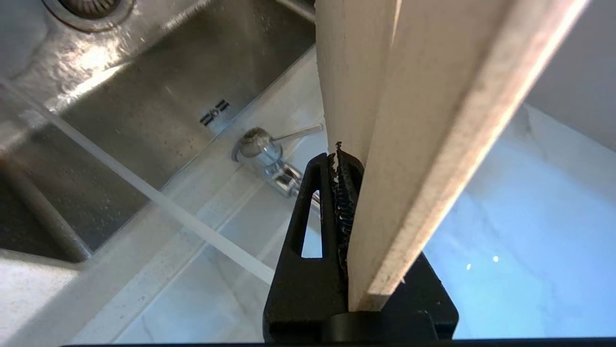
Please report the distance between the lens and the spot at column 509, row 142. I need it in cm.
Close to 58.1 cm.

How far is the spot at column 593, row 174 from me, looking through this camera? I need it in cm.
Approximately 55.9 cm.

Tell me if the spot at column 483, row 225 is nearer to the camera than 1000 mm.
Yes

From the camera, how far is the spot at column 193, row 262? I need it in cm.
Roughly 46.5 cm from the viewpoint.

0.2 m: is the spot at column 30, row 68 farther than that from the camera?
Yes

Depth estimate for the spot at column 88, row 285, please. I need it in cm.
The camera is 37.6 cm from the spot at column 88, row 285.

